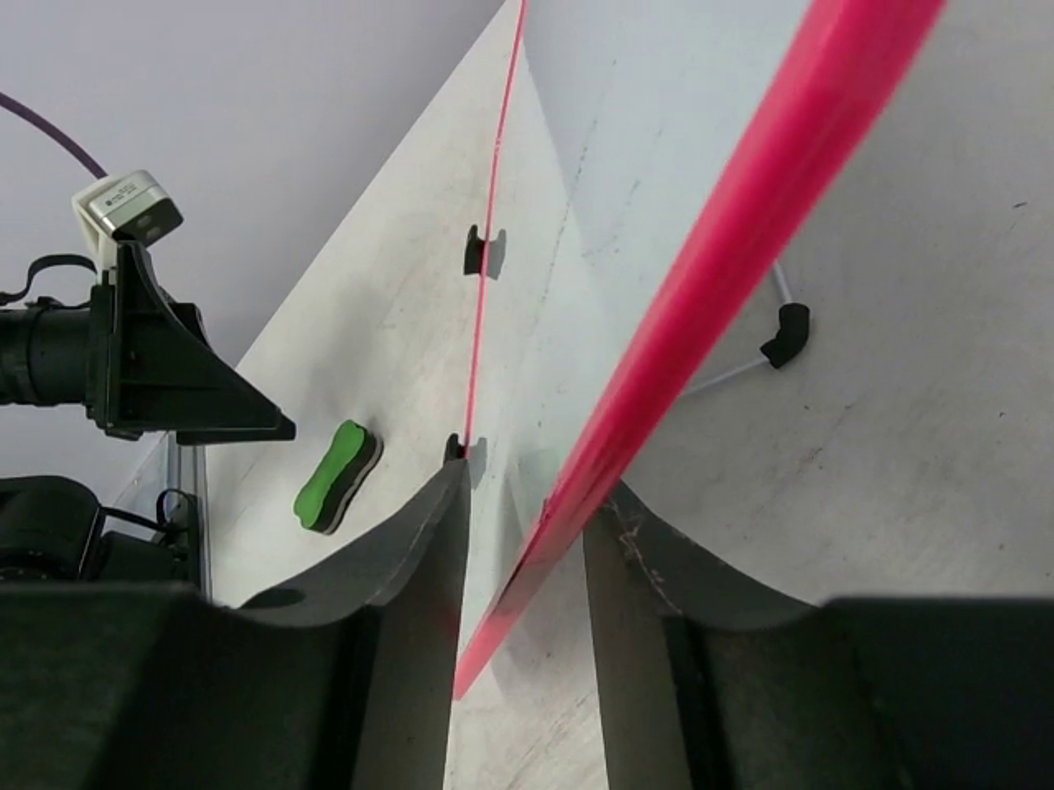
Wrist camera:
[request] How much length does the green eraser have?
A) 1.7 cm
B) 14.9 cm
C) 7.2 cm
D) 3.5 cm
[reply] C
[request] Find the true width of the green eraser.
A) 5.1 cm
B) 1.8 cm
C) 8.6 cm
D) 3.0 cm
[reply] D
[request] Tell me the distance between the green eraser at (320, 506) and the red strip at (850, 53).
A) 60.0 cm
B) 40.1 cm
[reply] B
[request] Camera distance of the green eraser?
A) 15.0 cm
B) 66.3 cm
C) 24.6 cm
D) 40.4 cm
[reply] D
